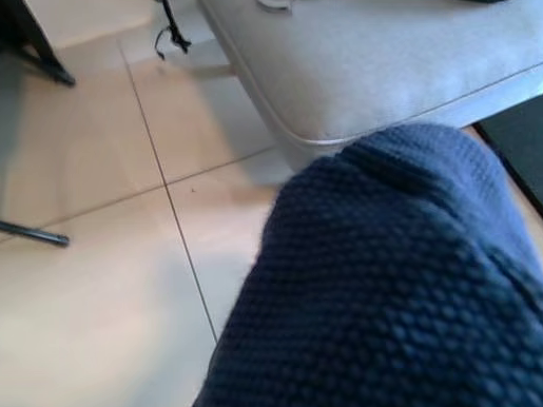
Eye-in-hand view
Q: How far away from the viewer does the spot at (510, 381) sit?
A: 6.2 centimeters
Q: How far away from the viewer does the spot at (175, 305) sit?
A: 81.6 centimeters
Q: How far away from the viewer does the spot at (151, 130) sit?
A: 98.7 centimeters
Q: How far away from the viewer does the spot at (88, 297) sit?
A: 83.0 centimeters
Q: How far away from the viewer does the spot at (137, 37) sit?
A: 102.7 centimeters
Q: How far away from the viewer does the spot at (314, 123) sit?
A: 53.2 centimeters
Q: Compute the depth of the spot at (16, 208) in camera coordinates.
A: 91.5 centimeters
Q: Give me the direct distance from the spot at (88, 297) to the spot at (151, 130).
A: 40.0 centimeters
